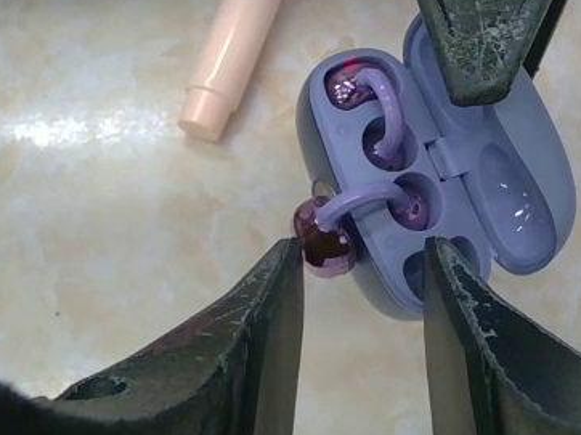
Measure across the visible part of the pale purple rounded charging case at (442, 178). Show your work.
Physical size ≈ 5.3 cm
Edges: (386, 53), (486, 276)
Size in pixels = √((486 − 386)² + (276 − 53)²) = 244 px
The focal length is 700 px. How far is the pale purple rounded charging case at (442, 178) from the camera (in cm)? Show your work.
Distance = focal length × physical size ÷ size in pixels = 700 × 5.3 ÷ 244 = 15.2 cm
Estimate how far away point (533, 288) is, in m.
0.406
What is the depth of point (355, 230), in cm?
15.1
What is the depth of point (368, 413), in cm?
36.7
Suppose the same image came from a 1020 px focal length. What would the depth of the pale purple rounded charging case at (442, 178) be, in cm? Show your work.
Distance = focal length × physical size ÷ size in pixels = 1020 × 5.3 ÷ 244 = 22.2 cm
